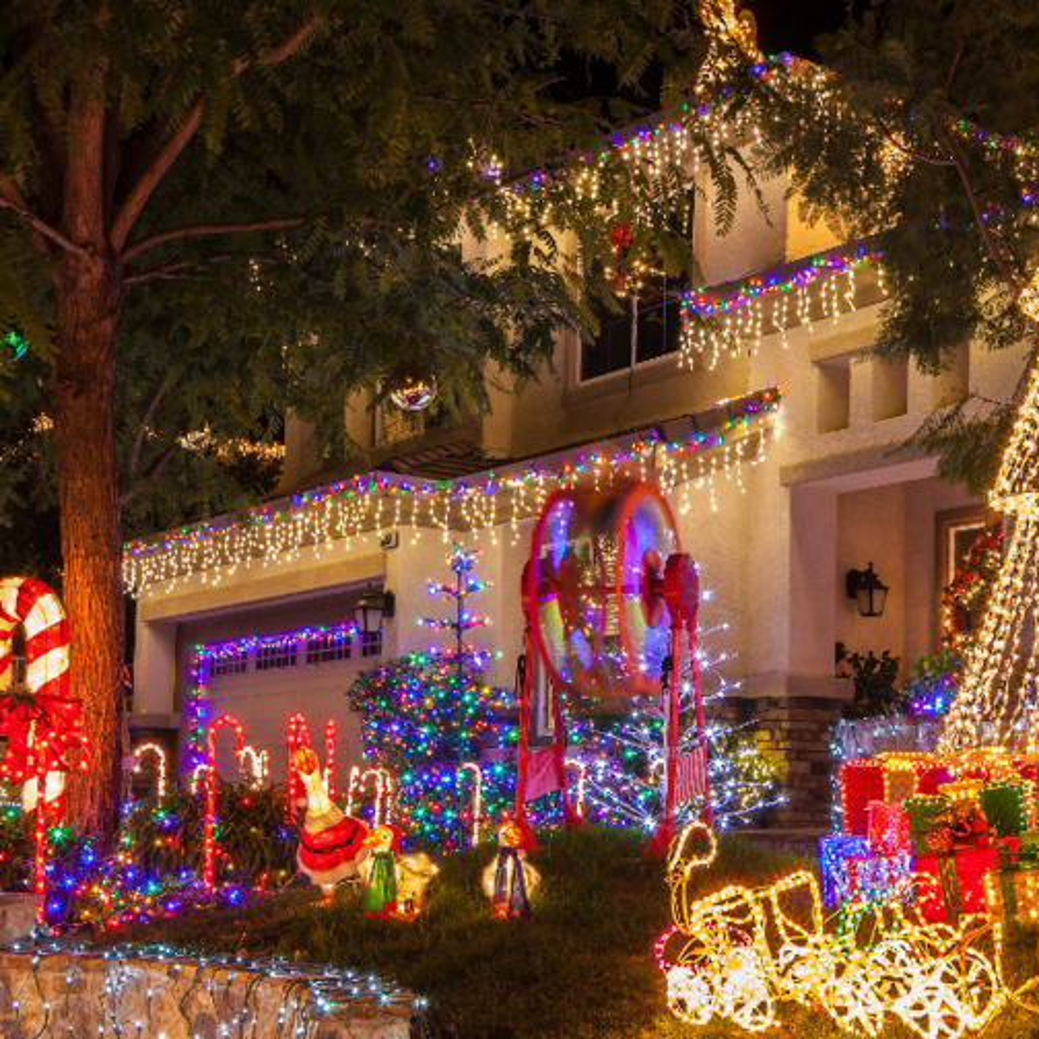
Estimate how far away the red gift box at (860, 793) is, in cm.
786.3
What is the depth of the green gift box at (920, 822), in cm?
647.3
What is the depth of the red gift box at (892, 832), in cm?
712.9
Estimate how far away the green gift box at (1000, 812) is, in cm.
631.2
